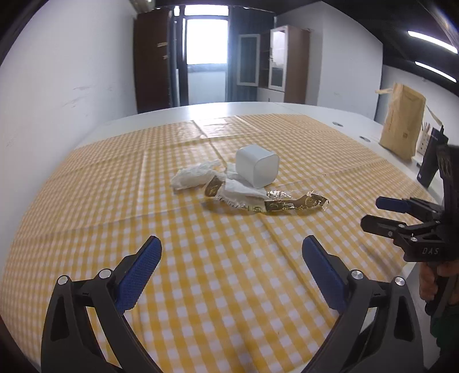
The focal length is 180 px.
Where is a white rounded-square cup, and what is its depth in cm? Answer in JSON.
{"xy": [257, 169], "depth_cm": 28.5}
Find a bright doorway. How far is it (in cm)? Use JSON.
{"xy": [206, 43], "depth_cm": 250.6}
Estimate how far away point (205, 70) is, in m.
2.869
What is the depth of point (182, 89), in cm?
281.0
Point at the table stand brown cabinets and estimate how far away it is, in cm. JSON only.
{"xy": [151, 60], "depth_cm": 158.1}
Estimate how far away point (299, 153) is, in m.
0.442
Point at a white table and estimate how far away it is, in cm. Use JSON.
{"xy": [171, 113], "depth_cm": 80.5}
